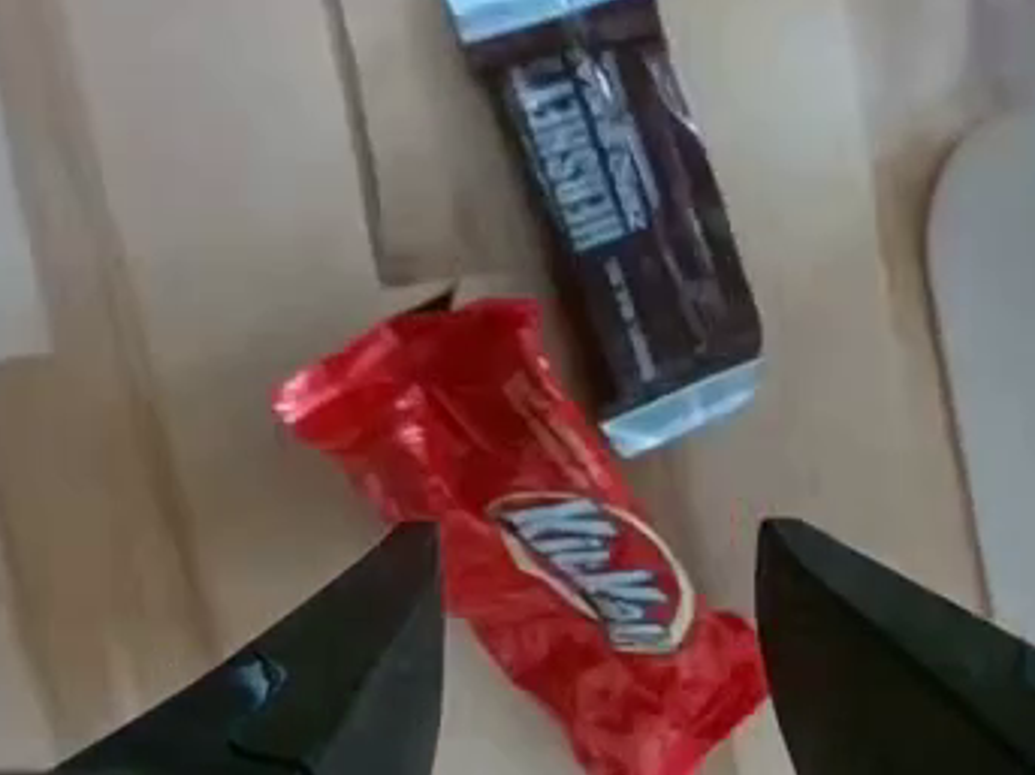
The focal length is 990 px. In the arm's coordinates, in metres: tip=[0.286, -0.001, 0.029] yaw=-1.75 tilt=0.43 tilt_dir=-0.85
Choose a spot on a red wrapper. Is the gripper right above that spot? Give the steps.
Red wrapper: pixel (439, 411)
Where the gripper would land: (574, 545)
Offset right in the picture ≈ -0.017 m
Offset up in the picture ≈ 0.017 m
Picture right, in the arm's axes = (cos(yaw), sin(yaw)) = (cos(-1.75), sin(-1.75)) = (-0.178, -0.984)
Picture up, in the arm's axes = (-sin(yaw), cos(yaw)) = (0.984, -0.178)
Move = offset right × picture right + offset up × picture up = -0.017 × (-0.178, -0.984) + 0.017 × (0.984, -0.178) = (0.020, 0.014) m
Target = tip + move = (0.286, -0.001) + (0.020, 0.014) = (0.306, 0.013) m
Distance to move = √(0.020² + 0.014²) = 0.024 m
Lined up (within 0.02 m)? 0.024 ≥ 0.02, so no
